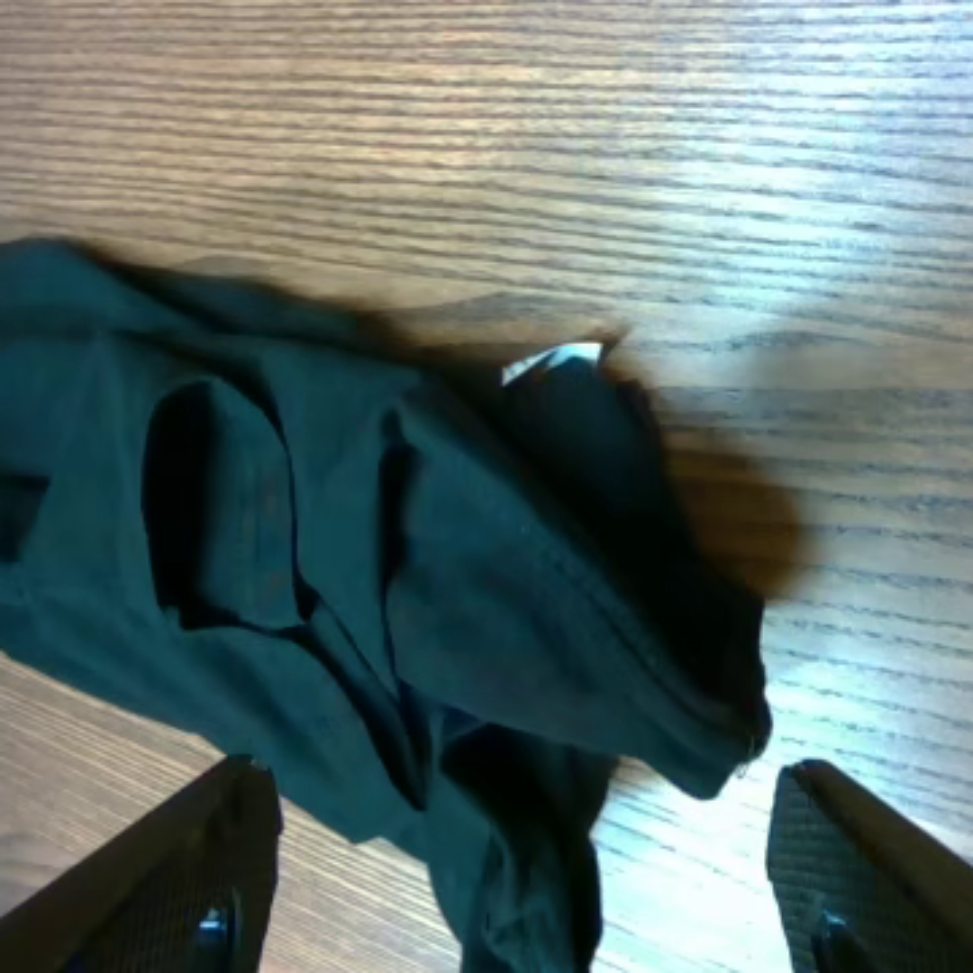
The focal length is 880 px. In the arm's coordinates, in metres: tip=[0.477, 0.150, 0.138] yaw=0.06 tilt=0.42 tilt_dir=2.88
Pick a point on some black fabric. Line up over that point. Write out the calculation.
Black fabric: pixel (274, 514)
Going straight down, the gripper lands at: (749, 467)
Error right in the picture: about -0.111 m
Error up in the picture: about -0.012 m
Picture right, in the arm's axes = (cos(yaw), sin(yaw)) = (cos(0.06), sin(0.06)) = (0.998, 0.060)
Picture up, in the arm's axes = (-sin(yaw), cos(yaw)) = (-0.060, 0.998)
Move = error right * picture right + error up * picture up = -0.111 * (0.998, 0.060) + (-0.012) * (-0.060, 0.998) = (-0.110, -0.019) m
Target = tip + move = (0.477, 0.150) + (-0.110, -0.019) = (0.367, 0.131) m
Distance to move = sqrt((-0.110)^2 + (-0.019)^2) = 0.112 m
Already lined up (within 0.02 m)? 0.112 >= 0.02, so no
